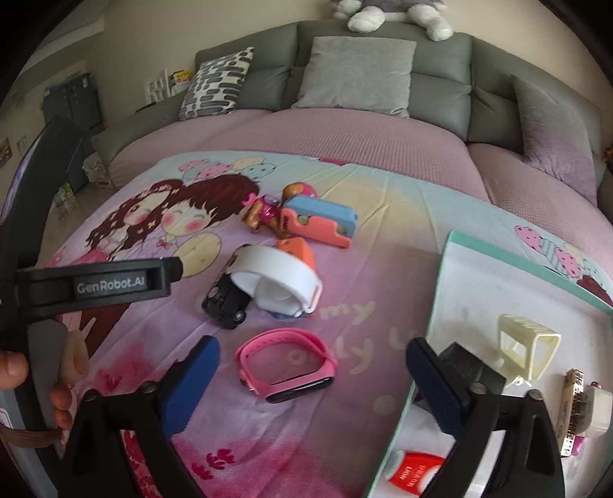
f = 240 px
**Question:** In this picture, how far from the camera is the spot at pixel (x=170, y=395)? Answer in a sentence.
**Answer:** From the lens, the spot at pixel (x=170, y=395) is about 2.5 inches away.

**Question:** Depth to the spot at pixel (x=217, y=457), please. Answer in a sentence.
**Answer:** The image puts the spot at pixel (x=217, y=457) at a depth of 4.3 inches.

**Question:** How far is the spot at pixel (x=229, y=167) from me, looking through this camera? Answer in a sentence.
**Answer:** The spot at pixel (x=229, y=167) has a depth from the camera of 14.3 inches.

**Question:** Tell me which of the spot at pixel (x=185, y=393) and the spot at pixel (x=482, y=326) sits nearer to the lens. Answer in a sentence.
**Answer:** Comparing the spot at pixel (x=185, y=393) and the spot at pixel (x=482, y=326), the smaller distance from the camera belongs to the spot at pixel (x=185, y=393).

